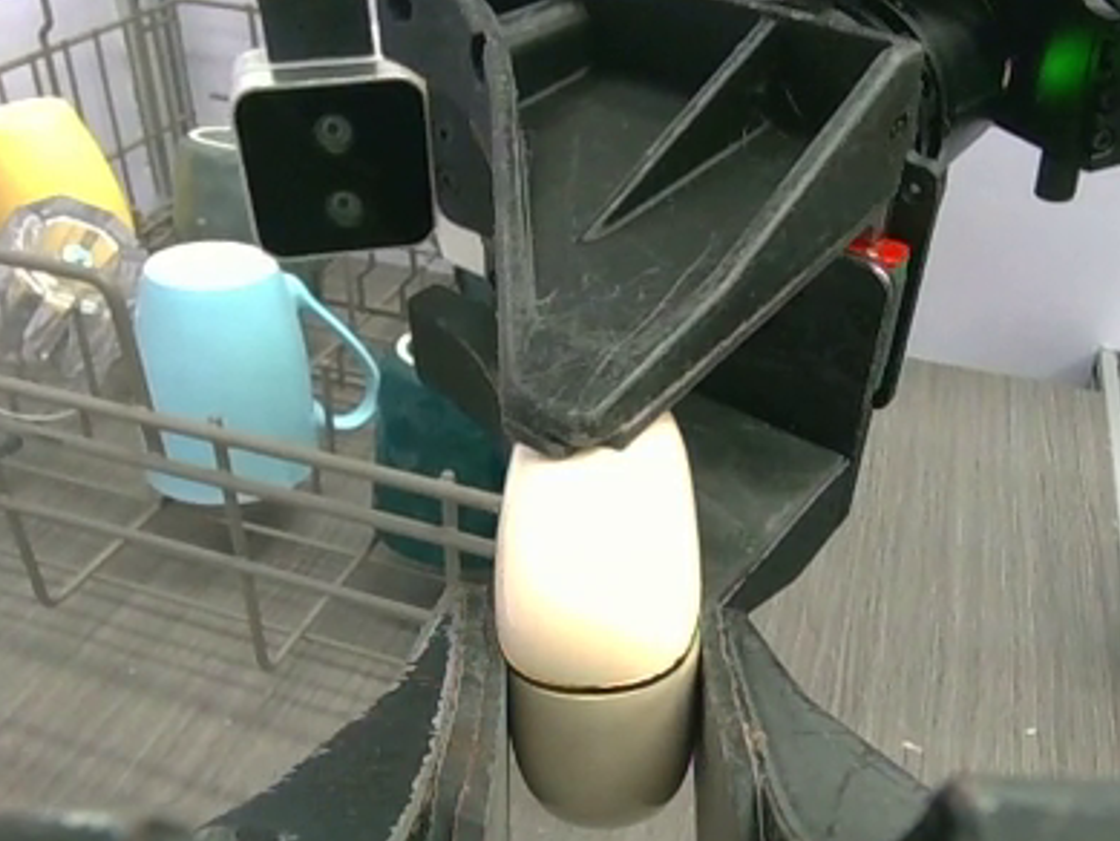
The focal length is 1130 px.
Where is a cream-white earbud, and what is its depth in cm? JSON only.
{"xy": [594, 531], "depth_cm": 12.0}
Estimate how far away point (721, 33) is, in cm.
17.2
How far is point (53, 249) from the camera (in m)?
0.540
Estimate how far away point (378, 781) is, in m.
0.085
